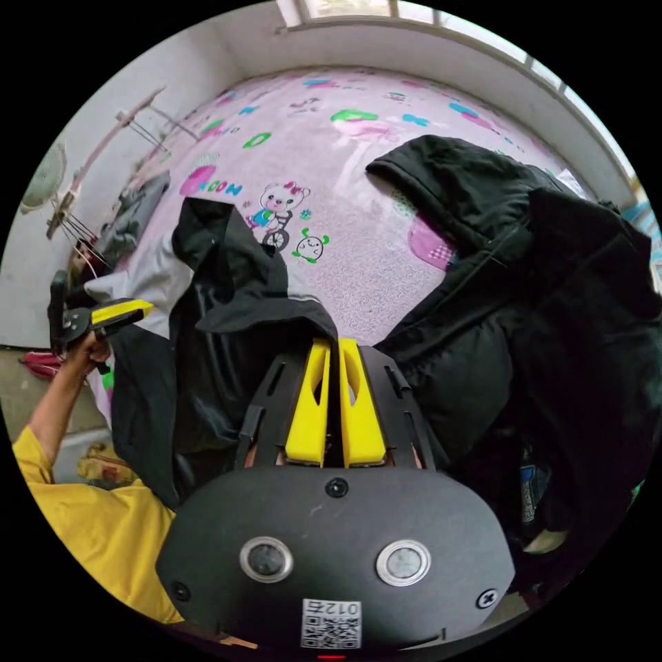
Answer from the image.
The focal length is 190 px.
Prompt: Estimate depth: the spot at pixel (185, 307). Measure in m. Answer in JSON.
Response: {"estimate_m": 0.31}

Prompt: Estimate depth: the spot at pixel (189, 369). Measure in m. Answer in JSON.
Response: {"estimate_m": 0.30}

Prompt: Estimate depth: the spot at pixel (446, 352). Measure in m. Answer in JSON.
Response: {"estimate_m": 0.22}

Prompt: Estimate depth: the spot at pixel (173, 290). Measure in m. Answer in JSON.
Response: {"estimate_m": 0.32}

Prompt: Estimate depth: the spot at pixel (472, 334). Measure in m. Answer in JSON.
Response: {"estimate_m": 0.21}

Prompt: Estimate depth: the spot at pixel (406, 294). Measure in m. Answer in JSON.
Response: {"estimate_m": 0.29}

